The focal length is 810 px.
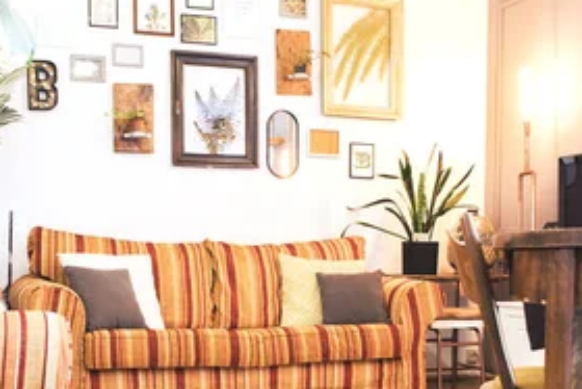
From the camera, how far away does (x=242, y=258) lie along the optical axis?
4550 millimetres

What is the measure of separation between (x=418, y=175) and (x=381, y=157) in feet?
0.91

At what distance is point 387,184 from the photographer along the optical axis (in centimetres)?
545

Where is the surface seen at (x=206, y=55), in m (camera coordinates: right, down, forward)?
(-0.52, -0.84, 5.00)

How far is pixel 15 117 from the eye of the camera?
14.3 feet

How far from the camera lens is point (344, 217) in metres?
5.30

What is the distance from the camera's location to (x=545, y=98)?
17.3 feet

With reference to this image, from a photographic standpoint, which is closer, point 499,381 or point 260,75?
point 499,381

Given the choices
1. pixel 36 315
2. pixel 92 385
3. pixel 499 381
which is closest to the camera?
pixel 36 315

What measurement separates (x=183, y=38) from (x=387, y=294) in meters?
1.96

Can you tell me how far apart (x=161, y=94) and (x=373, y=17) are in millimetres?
1535

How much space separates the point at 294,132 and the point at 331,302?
51.9 inches

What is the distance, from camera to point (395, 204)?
5.44 metres

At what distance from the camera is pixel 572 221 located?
4766 millimetres

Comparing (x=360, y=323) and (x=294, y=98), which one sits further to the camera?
(x=294, y=98)

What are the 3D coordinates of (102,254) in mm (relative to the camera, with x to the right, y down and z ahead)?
(-998, 317, 4238)

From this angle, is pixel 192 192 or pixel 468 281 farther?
pixel 192 192

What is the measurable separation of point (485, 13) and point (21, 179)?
3.34 metres

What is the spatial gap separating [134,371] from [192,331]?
33cm

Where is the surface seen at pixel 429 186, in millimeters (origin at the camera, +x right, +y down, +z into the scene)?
(898, -45, 5530)

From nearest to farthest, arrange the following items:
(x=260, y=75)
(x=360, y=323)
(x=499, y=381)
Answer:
(x=499, y=381) → (x=360, y=323) → (x=260, y=75)

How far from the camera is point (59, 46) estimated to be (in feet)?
15.3

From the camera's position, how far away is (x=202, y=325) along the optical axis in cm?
433
